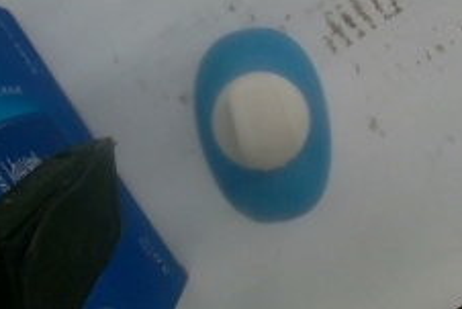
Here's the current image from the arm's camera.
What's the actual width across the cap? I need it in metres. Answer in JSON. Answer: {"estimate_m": 0.032}
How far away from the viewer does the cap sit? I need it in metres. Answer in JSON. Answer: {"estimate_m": 0.142}
